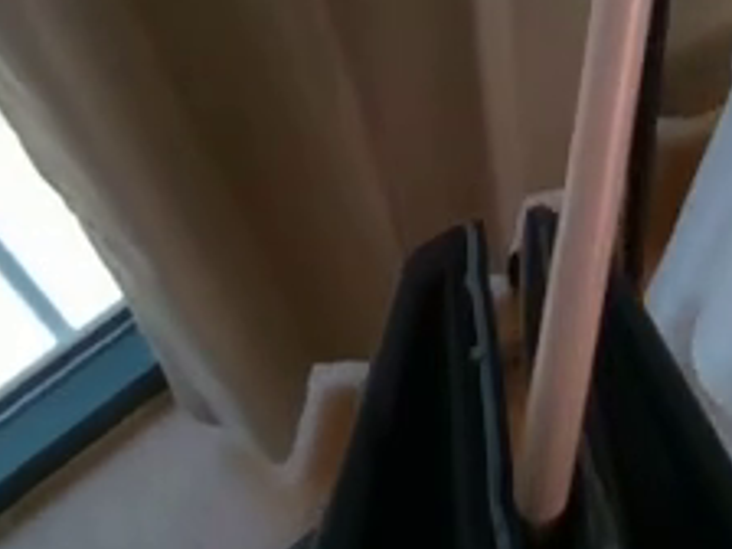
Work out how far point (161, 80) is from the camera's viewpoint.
33.3 inches
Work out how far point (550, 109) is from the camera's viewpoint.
46.7 inches
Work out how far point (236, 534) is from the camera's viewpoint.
49.7 inches
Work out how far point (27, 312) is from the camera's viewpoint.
51.6 inches
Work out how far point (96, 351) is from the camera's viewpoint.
55.0 inches
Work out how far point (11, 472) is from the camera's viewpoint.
51.9 inches
